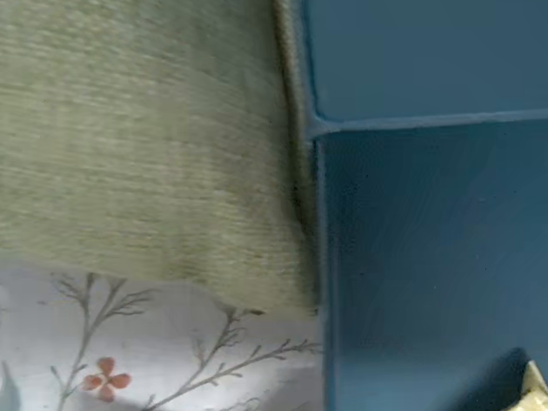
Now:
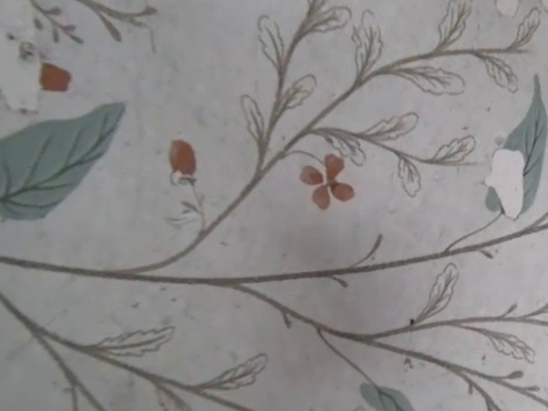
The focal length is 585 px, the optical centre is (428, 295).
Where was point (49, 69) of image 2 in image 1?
out of view
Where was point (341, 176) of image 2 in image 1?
out of view
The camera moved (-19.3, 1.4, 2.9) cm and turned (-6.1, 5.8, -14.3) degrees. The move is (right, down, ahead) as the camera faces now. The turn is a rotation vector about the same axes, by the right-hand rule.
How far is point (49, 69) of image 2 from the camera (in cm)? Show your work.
Same point in image 1: out of view, so can't triangulate
Depth ~ 12.4 cm
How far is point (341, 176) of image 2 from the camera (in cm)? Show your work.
Same point in image 1: out of view, so can't triangulate
Depth ~ 14.0 cm
